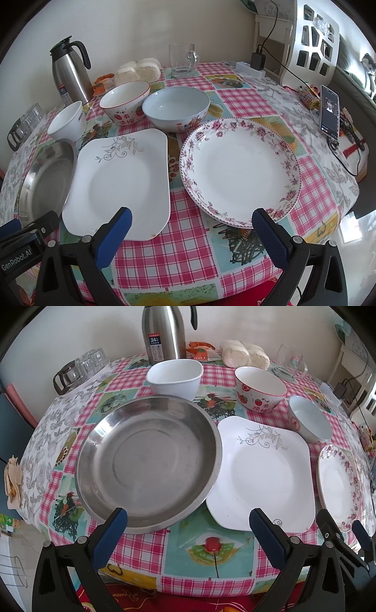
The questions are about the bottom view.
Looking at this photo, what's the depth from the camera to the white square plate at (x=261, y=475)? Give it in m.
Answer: 0.195 metres.
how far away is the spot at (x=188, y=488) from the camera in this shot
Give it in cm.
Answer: 19.7 centimetres.
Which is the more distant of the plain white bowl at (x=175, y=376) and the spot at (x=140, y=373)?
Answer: The spot at (x=140, y=373).
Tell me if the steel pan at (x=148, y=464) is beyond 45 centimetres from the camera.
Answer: No.
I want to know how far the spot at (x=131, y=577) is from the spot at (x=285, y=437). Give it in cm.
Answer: 32.2 centimetres.
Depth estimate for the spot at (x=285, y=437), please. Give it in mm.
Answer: 201 millimetres.
